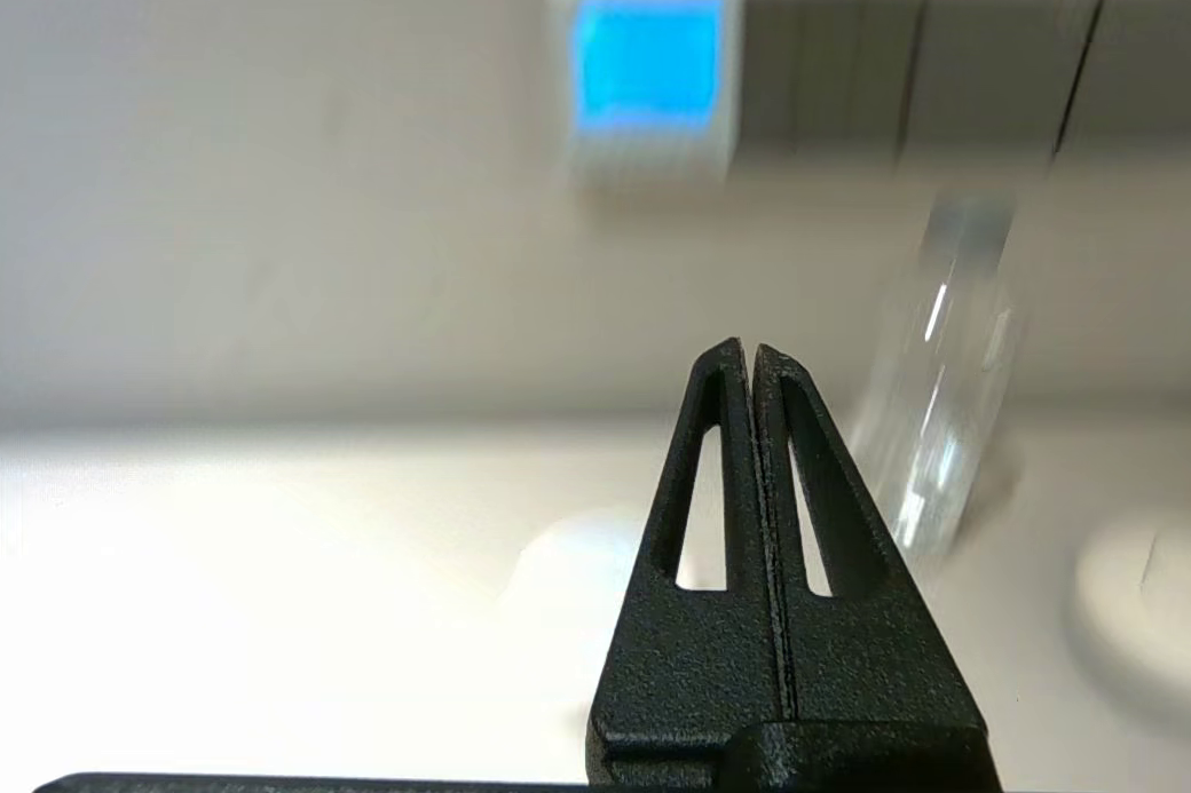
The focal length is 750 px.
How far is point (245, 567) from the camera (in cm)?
39.3
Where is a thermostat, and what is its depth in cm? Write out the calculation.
Pixel: (644, 24)
Edges: (557, 74), (738, 74)
Apparent span = 738 - 557 = 181 px
True span ~ 8.6 cm
Distance = focal length * true span / apparent span = 750 * 8.6 / 181 = 35.6 cm
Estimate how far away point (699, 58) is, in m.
0.350
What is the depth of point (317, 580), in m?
0.386
